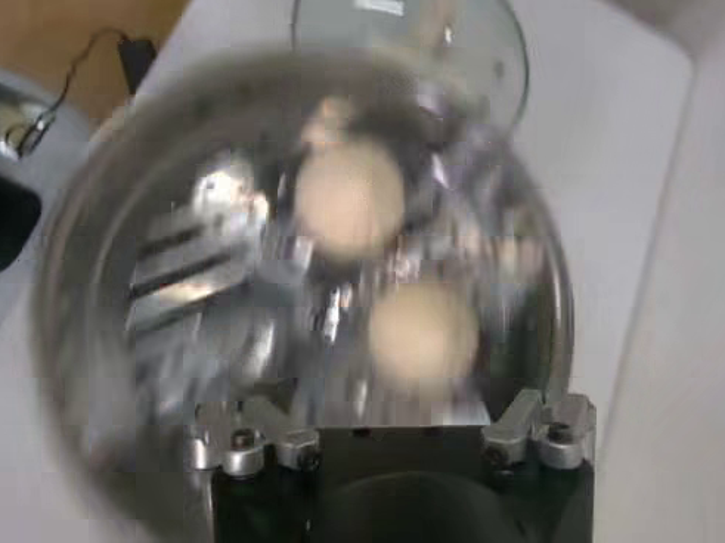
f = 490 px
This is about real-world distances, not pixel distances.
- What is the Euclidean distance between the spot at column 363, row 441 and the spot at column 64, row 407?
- 16.0 cm
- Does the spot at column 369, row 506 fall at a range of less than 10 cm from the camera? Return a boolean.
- false
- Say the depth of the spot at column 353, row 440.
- 16.8 cm
